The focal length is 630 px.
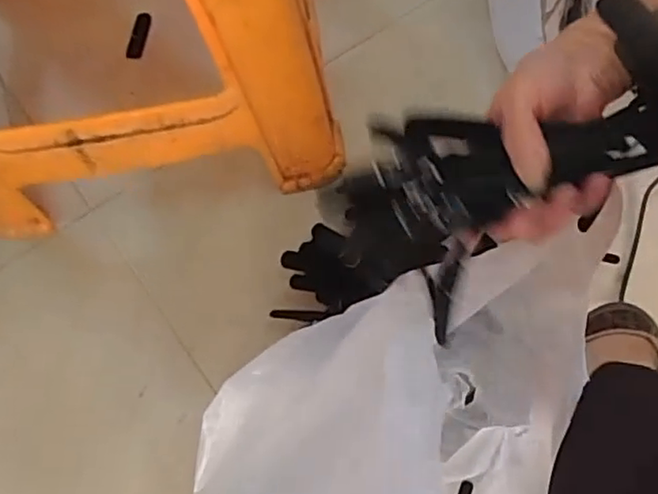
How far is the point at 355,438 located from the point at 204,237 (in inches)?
12.56

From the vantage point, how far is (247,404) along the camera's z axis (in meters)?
0.516

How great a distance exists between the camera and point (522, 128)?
1.153 ft

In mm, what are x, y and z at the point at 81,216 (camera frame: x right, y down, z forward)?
(-254, -31, 686)

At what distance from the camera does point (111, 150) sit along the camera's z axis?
563 millimetres

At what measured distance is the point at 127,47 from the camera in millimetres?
761

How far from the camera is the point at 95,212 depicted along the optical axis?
68.4 centimetres

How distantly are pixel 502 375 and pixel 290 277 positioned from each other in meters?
0.229

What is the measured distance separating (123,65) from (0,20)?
163 mm

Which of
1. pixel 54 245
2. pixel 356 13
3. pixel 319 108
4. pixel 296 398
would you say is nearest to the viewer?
pixel 296 398

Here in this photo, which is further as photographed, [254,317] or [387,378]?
[254,317]

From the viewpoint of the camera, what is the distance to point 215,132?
56.3 cm

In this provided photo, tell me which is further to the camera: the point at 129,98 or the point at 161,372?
the point at 129,98

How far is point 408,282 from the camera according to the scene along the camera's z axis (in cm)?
38.5

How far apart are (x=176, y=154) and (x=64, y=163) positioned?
9.2cm

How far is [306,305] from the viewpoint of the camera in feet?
2.012

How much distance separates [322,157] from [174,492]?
353 mm

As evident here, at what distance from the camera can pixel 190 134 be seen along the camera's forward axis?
56.0 cm

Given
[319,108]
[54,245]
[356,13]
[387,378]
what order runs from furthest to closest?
[356,13], [54,245], [319,108], [387,378]

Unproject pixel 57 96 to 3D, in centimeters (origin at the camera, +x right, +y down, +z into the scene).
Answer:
(-30.7, -17.1, 75.8)

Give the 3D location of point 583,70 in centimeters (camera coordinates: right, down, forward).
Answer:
(15.7, -10.9, 37.3)

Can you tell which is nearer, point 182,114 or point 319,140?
point 182,114

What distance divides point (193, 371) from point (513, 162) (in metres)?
0.397
